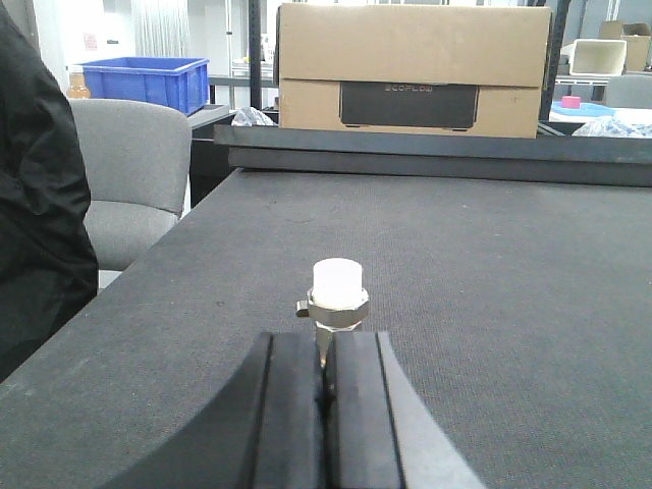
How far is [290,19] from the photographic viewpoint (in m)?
0.963

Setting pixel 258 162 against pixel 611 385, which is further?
pixel 258 162

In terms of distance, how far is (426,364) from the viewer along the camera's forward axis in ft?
1.251

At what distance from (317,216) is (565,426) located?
0.429 metres

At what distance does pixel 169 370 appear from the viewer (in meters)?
0.370

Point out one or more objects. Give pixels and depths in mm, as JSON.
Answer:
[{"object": "white cap", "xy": [336, 295], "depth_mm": 350}, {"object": "blue crate", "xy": [148, 79], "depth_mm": 1804}, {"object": "grey chair", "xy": [127, 173], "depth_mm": 1406}, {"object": "black jacket", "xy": [36, 204], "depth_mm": 647}, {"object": "cardboard box", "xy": [413, 69], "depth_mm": 980}]

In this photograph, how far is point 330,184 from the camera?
830mm

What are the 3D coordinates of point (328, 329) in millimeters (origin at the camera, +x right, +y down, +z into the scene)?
(10, 78, 363)

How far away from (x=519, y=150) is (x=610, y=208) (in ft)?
0.770

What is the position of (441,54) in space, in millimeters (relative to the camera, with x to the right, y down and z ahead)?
(244, -320, 967)

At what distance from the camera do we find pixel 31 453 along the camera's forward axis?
29.5 centimetres

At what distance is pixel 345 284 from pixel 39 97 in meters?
0.505

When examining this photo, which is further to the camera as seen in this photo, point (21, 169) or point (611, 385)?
point (21, 169)

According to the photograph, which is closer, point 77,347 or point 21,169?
point 77,347

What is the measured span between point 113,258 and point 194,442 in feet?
4.398

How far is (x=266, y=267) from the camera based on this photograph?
0.537 meters

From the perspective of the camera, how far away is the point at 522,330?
0.430 meters

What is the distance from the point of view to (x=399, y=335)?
41.6cm
